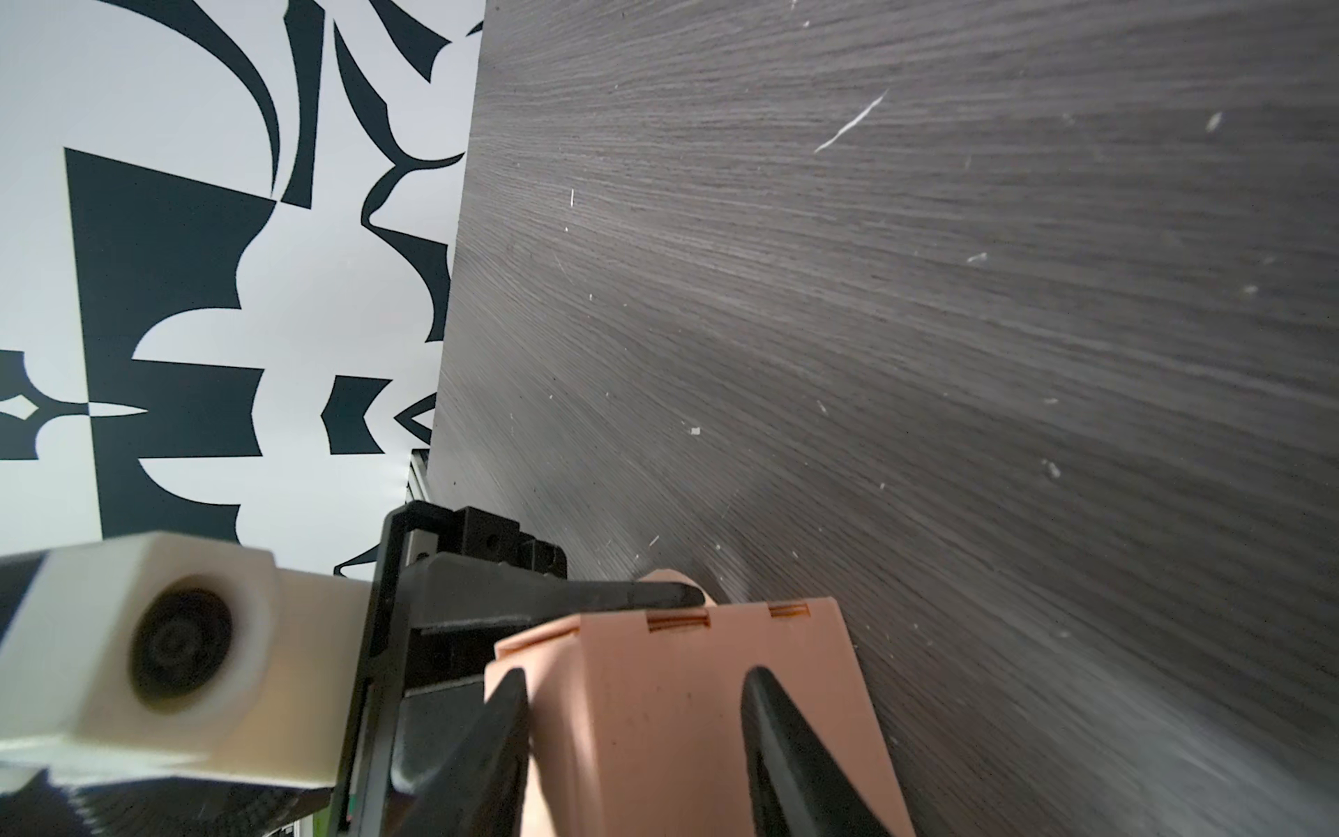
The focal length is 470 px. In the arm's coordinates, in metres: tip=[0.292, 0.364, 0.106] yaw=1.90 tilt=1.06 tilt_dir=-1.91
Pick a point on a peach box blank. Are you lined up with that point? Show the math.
Peach box blank: pixel (634, 681)
Going straight down, the gripper lands at: (779, 641)
Gap right in the picture ≈ 0.001 m
Gap up in the picture ≈ 0.002 m
Picture right, in the arm's axes = (cos(yaw), sin(yaw)) = (cos(1.90), sin(1.90)) = (-0.323, 0.946)
Picture up, in the arm's axes = (-sin(yaw), cos(yaw)) = (-0.946, -0.323)
Move = gap right × picture right + gap up × picture up = 0.001 × (-0.323, 0.946) + 0.002 × (-0.946, -0.323) = (-0.002, 0.000) m
Target = tip + move = (0.292, 0.364) + (-0.002, 0.000) = (0.290, 0.364) m
Length of the move = √((-0.002)² + 0.000²) = 0.002 m
Lined up (within 0.02 m)? 0.002 < 0.02, so yes
